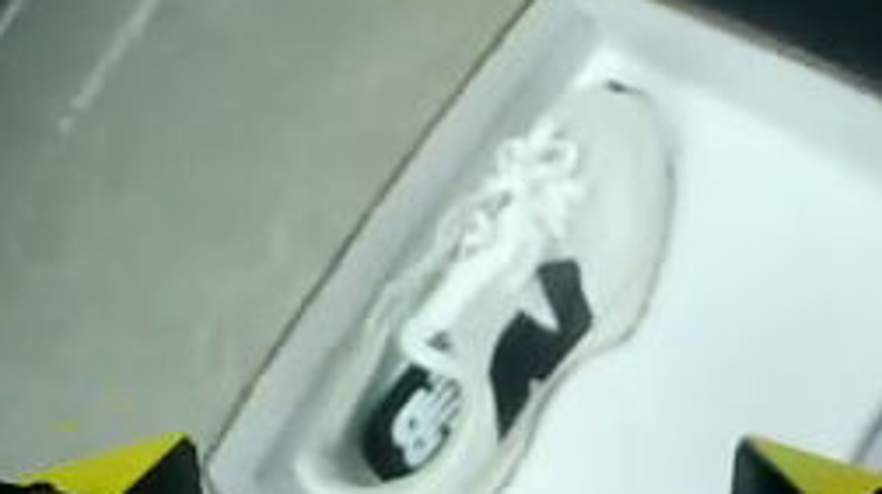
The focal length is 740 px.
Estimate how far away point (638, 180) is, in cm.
41.1
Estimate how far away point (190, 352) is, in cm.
150.7
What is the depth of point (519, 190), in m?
0.385
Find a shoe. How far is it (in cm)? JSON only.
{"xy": [533, 275], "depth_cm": 38.0}
